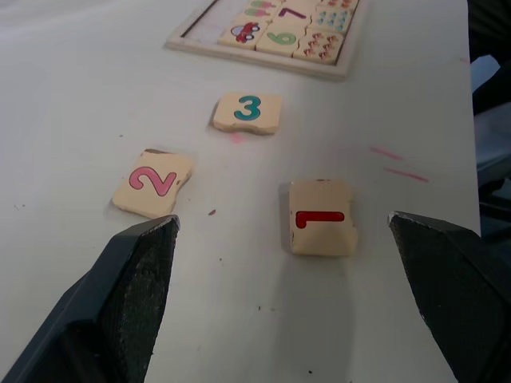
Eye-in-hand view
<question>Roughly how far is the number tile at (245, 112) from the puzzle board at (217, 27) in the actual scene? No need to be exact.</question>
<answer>10 cm</answer>
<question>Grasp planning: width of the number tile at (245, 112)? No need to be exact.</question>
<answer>4 cm</answer>
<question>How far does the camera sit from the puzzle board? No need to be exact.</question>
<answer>23 cm</answer>
